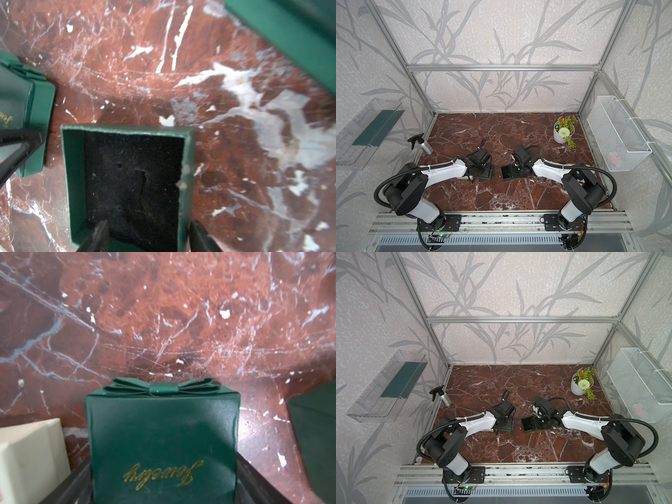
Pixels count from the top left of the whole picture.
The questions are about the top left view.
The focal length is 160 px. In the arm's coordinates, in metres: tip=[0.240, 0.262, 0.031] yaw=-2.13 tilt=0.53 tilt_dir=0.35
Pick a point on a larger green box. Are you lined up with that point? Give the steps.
Larger green box: pixel (313, 47)
Where the gripper would land: (159, 210)
Offset right in the picture ≈ 0.062 m
Offset up in the picture ≈ 0.085 m
Picture right, in the arm's axes = (cos(yaw), sin(yaw)) = (cos(-2.13), sin(-2.13)) = (-0.531, -0.848)
Picture up, in the arm's axes = (-sin(yaw), cos(yaw)) = (0.848, -0.531)
Move = offset right × picture right + offset up × picture up = 0.062 × (-0.531, -0.848) + 0.085 × (0.848, -0.531) = (0.039, -0.098) m
New position = tip + move = (0.240, 0.262) + (0.039, -0.098) = (0.279, 0.164) m
Distance to move = √(0.039² + (-0.098)²) = 0.105 m
Lined up (within 0.02 m)? 0.105 ≥ 0.02, so no
